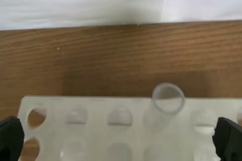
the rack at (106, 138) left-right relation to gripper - left
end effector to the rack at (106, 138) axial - 21 millimeters
